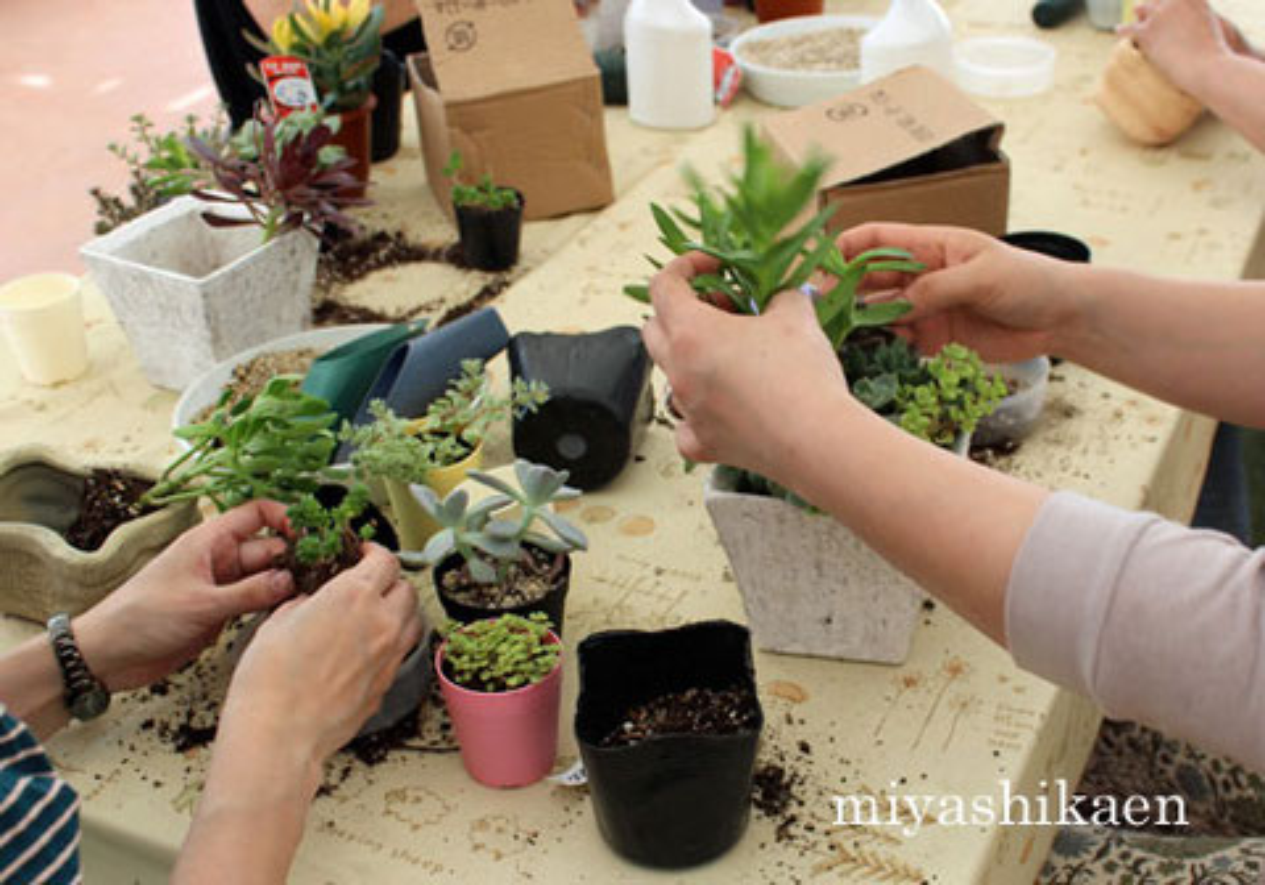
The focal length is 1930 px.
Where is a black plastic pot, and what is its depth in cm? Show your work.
Location: (665, 767)
Opposite edges: (657, 633), (675, 865)
Apparent span = √((675 - 657)² + (865 - 633)²) = 233 px
True span ≈ 11.4 cm
Distance from the camera = focal length · true span / apparent span = 1930 · 11.4 / 233 = 94.4 cm
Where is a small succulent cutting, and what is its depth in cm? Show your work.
Location: (776, 243)
Opposite edges: (652, 204), (907, 306)
Apparent span = √((907 - 652)² + (306 - 204)²) = 275 px
True span ≈ 13.5 cm
Distance from the camera = focal length · true span / apparent span = 1930 · 13.5 / 275 = 94.7 cm
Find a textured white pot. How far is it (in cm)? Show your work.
Location: (810, 580)
Opposite edges: (704, 499), (907, 654)
Apparent span = √((907 - 704)² + (654 - 499)²) = 255 px
True span ≈ 13.8 cm
Distance from the camera = focal length · true span / apparent span = 1930 · 13.8 / 255 = 104.4 cm
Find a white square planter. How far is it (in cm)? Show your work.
Location: (201, 288)
Opposite edges: (93, 280), (309, 291)
Apparent span = √((309 - 93)² + (291 - 280)²) = 216 px
True span ≈ 14.8 cm
Distance from the camera = focal length · true span / apparent span = 1930 · 14.8 / 216 = 132.2 cm
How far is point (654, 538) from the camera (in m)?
1.17
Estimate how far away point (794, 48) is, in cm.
180.4
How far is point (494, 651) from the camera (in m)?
0.99
